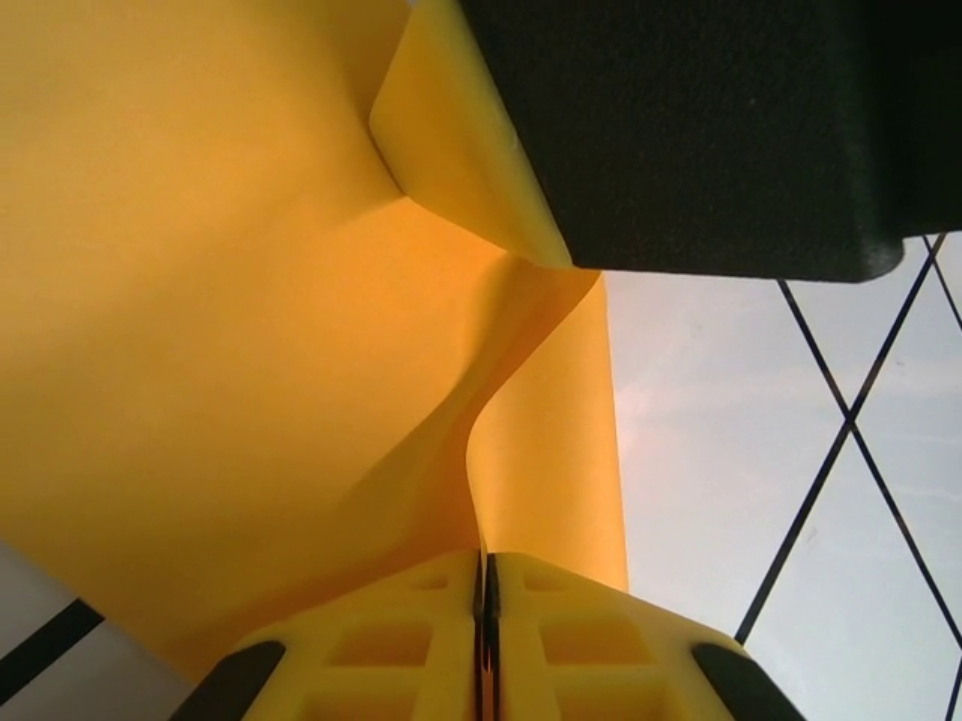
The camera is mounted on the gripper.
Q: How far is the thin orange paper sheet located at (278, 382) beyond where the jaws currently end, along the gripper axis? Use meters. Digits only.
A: 0.006
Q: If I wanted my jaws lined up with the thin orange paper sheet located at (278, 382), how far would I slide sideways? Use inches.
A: 1.2 to the left
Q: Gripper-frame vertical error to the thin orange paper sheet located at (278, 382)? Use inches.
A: 1.3 up
